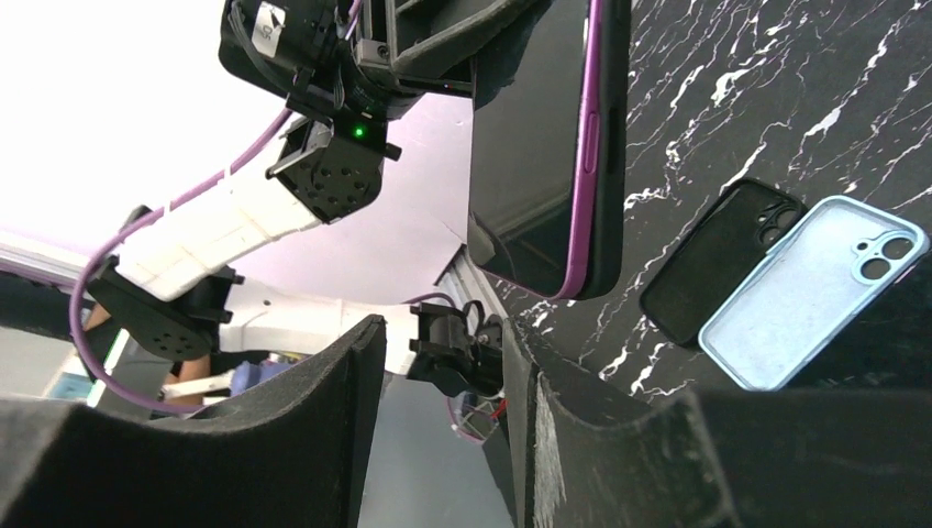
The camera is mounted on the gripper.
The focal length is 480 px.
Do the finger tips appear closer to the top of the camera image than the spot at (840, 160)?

No.

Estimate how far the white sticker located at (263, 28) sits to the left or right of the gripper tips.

Left: 100 millimetres.

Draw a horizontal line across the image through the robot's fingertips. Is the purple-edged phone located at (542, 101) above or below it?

Above.

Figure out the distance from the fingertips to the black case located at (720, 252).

353 millimetres.

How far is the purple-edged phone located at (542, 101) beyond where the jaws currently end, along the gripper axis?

60 millimetres.

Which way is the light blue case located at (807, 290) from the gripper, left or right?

Right.

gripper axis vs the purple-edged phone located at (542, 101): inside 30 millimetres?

No.

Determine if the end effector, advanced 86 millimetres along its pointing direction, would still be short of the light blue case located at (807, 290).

Yes.

